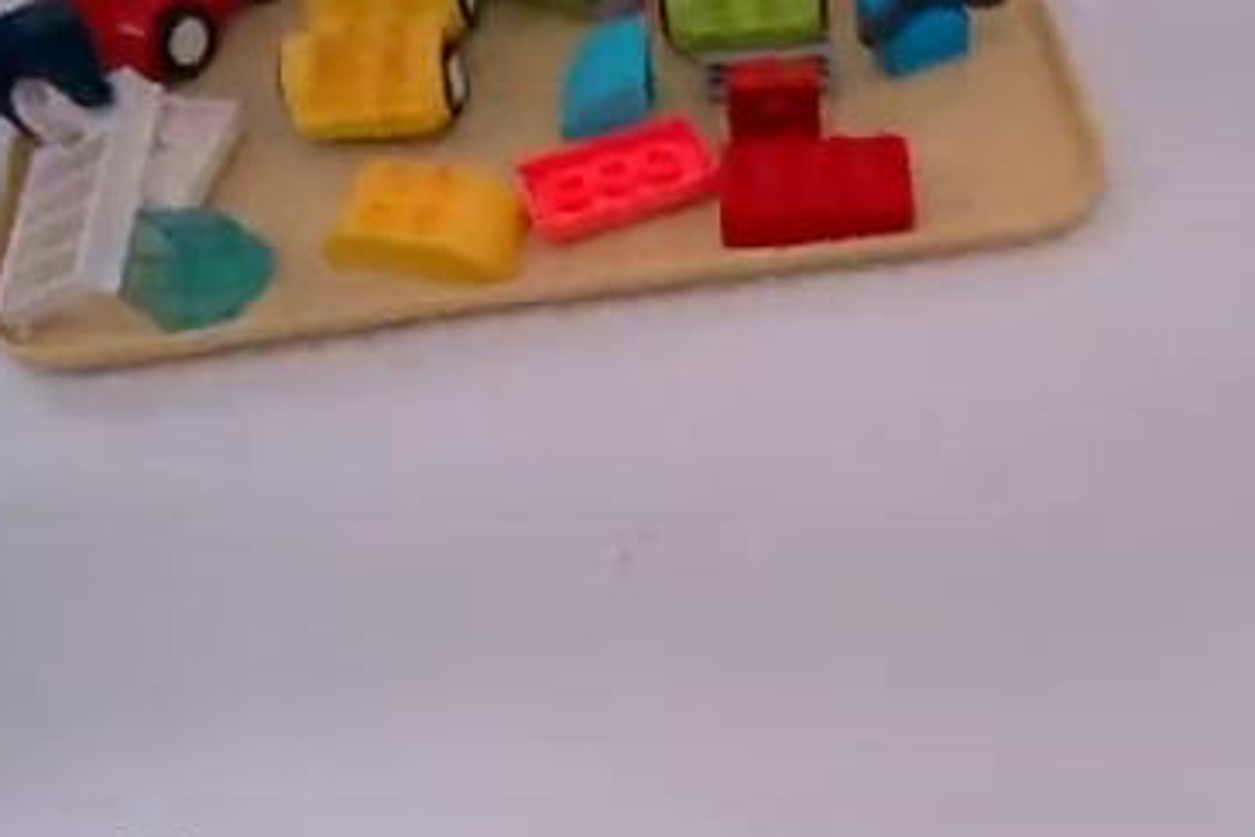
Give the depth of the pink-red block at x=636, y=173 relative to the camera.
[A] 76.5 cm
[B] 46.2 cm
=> B
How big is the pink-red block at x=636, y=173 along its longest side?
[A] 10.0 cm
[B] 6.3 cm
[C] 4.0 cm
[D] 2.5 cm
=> B
